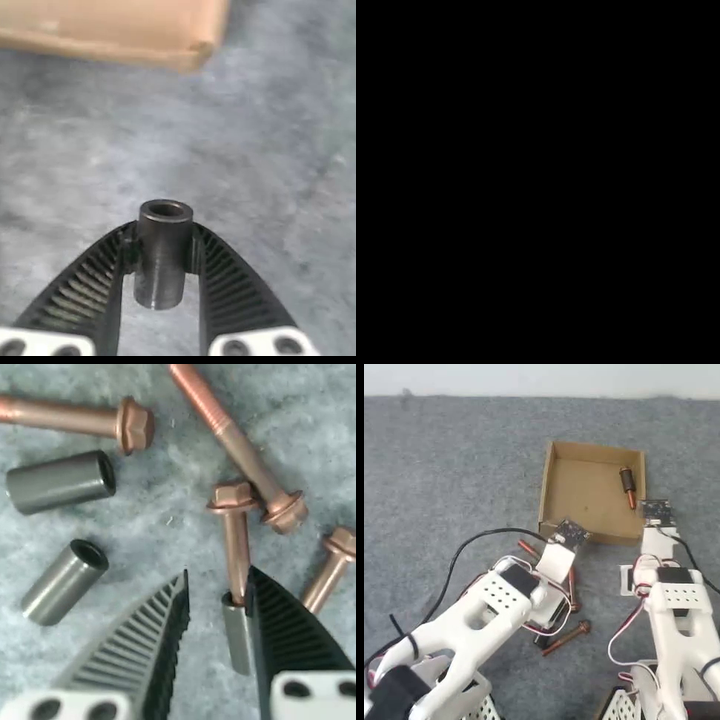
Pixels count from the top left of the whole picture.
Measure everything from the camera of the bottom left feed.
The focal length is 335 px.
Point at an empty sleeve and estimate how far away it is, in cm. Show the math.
Location: (59, 482)
Endpoints: (8, 494), (112, 471)
Size in the image = sqrt((112 - 8)^2 + (494 - 471)^2) = 107 px
Physical size ≈ 3.7 cm
Distance = focal length * physical size / size in the image = 335 * 3.7 / 107 = 11.6 cm
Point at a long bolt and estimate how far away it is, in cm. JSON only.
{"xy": [225, 434], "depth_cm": 11.8}
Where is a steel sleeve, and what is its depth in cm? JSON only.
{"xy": [238, 635], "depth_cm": 14.3}
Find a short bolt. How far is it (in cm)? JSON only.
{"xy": [331, 568], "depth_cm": 13.7}
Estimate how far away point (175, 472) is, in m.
0.129
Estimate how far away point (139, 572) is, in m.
0.141
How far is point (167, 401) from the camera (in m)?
0.120
